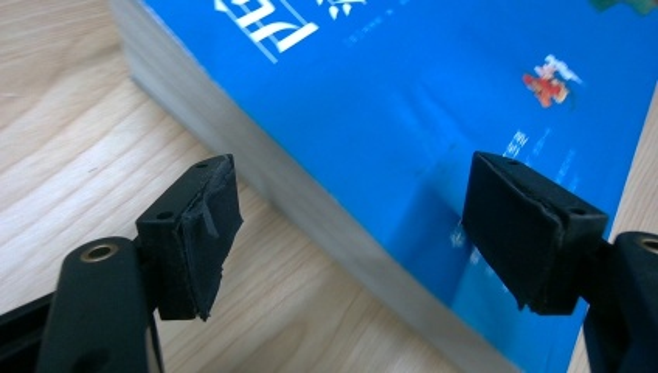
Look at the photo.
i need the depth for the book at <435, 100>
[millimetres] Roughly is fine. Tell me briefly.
About 119 mm.
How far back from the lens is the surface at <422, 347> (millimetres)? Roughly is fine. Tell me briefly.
Close to 121 mm.
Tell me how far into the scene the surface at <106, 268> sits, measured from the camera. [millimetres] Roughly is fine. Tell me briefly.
Estimated at 60 mm.
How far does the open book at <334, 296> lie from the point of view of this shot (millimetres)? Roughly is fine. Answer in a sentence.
I don't see any open book in this image.
